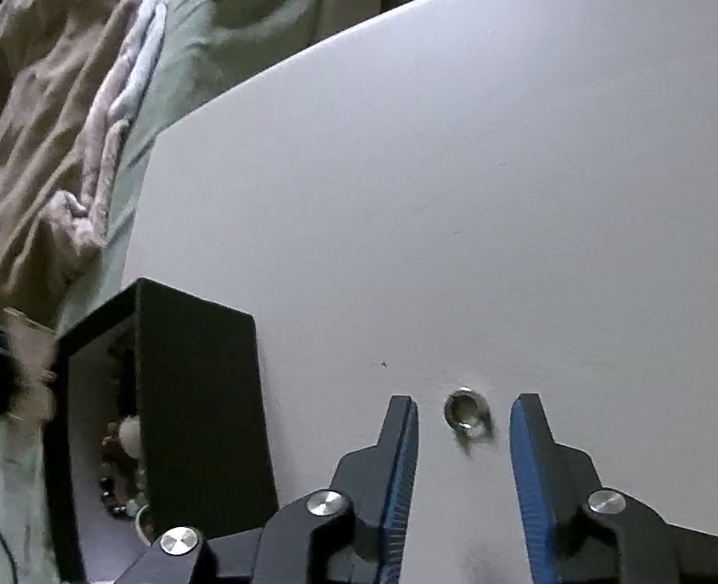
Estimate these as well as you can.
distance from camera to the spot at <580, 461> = 8.6 centimeters
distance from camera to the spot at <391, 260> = 17.3 centimeters
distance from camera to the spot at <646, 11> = 13.6 centimeters
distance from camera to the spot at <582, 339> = 12.7 centimeters
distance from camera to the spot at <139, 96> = 38.8 centimeters
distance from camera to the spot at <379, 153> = 19.0 centimeters
